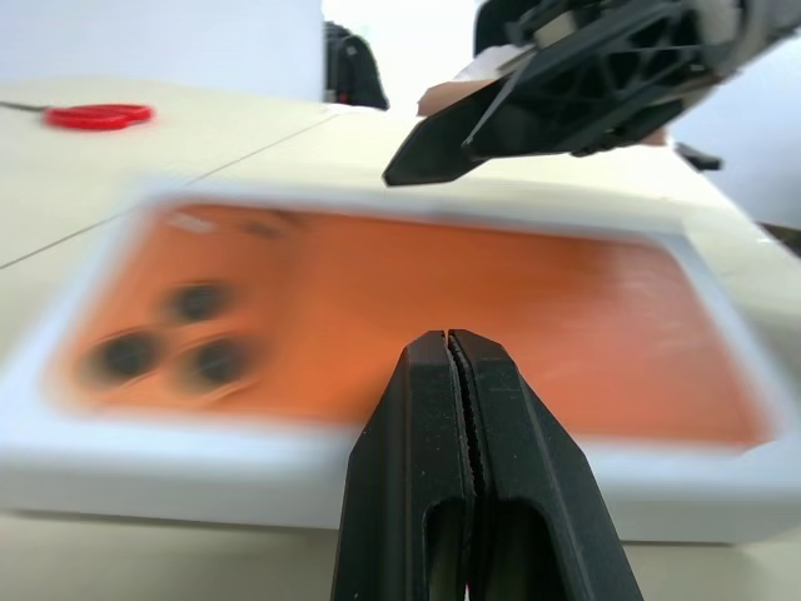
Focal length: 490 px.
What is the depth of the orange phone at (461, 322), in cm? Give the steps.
Physical size ≈ 15.4 cm
Opposite edges: (96, 300), (720, 338)
Apparent size = √((720 - 96)² + (338 - 300)²) = 625 px
Distance = focal length · physical size / apparent size = 490 · 15.4 / 625 = 12.1 cm
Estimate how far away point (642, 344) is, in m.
0.120
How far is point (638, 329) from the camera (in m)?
0.124
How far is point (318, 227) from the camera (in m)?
0.141
